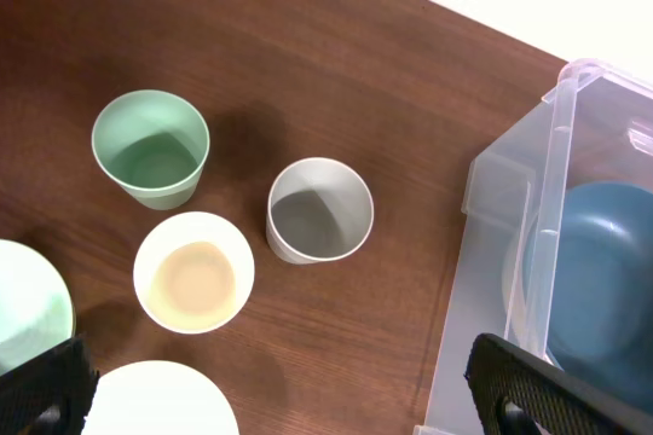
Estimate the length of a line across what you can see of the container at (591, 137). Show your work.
Actual size ≈ 27.4 cm
Opposite edges: (437, 359), (644, 83)
Apparent size = √((644 - 437)² + (359 - 83)²) = 345 px
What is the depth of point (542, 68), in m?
0.473
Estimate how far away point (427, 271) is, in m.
0.374
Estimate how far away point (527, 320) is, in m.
0.235
